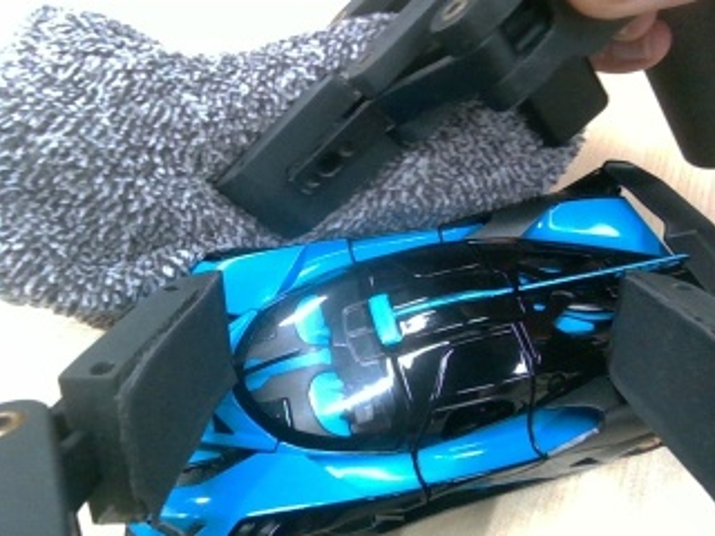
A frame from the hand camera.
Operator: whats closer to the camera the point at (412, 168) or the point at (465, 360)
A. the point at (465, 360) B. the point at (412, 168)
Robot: A
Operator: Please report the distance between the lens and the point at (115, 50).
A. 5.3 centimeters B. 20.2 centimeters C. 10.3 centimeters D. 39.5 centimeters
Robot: C
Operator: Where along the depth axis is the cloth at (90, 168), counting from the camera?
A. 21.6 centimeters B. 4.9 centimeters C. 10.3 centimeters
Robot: C
